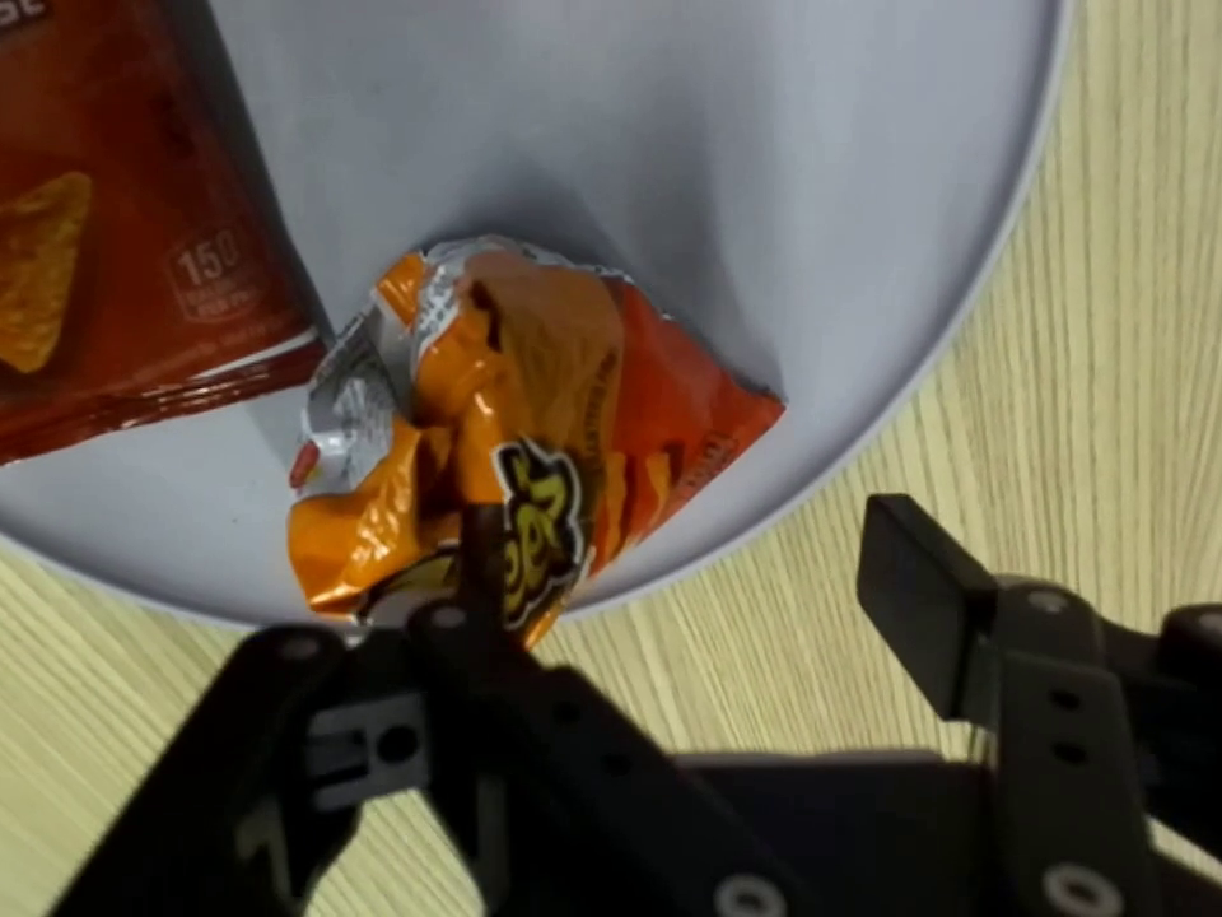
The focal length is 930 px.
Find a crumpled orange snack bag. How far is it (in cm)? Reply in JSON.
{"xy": [522, 406], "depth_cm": 15.7}
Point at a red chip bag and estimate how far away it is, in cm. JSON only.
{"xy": [1, 254], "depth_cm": 15.7}
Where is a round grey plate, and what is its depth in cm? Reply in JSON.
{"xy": [840, 254], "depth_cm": 20.0}
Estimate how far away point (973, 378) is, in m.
0.228
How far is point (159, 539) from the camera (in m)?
0.239
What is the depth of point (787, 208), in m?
0.196
